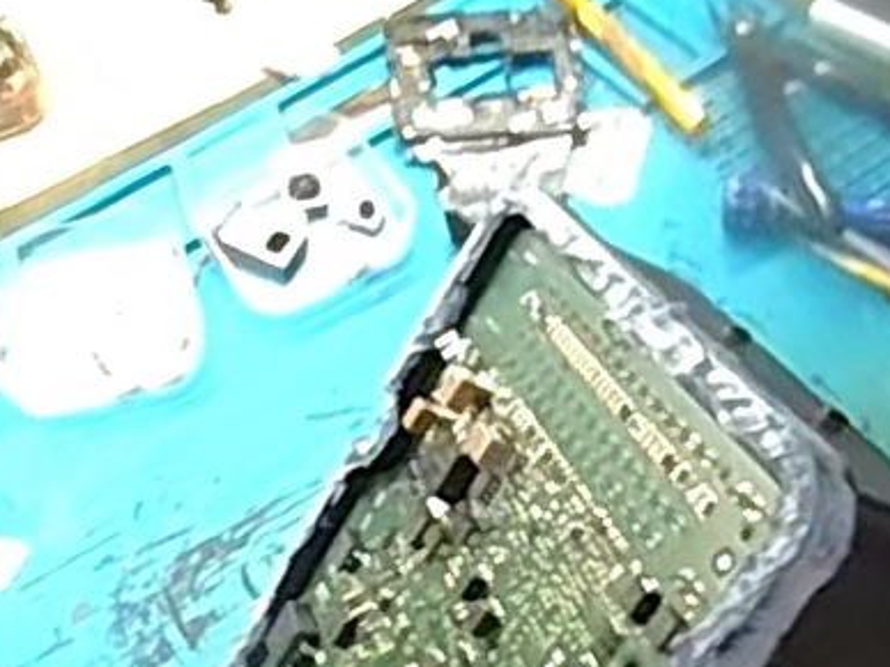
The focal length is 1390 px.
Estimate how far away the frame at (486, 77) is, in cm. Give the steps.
Edge pixels: (388, 78), (583, 78)
Physical span ≈ 6.8 cm
Span in the image = 583 - 388 = 195 px
Depth = focal length × physical span / span in the image = 1390 × 6.8 / 195 = 48.5 cm
